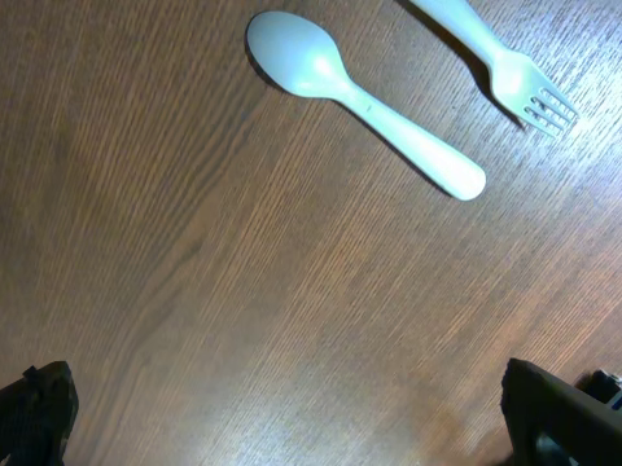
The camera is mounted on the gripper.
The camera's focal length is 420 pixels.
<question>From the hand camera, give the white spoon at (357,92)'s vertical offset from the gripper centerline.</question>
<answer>2 inches up.</answer>
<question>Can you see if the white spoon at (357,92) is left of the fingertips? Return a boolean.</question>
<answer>False</answer>
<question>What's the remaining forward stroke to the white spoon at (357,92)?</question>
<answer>Around 6 inches.</answer>
